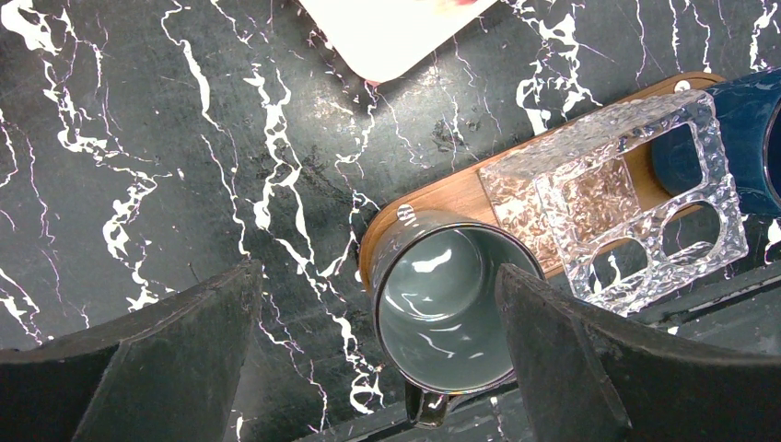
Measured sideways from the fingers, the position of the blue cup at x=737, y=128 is 196 mm to the right.
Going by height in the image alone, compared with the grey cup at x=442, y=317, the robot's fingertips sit higher.
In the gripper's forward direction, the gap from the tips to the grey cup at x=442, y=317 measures 47 mm.
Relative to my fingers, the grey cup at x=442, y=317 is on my right.
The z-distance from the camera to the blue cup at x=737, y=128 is 215 mm.
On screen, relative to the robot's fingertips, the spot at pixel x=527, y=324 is lower.
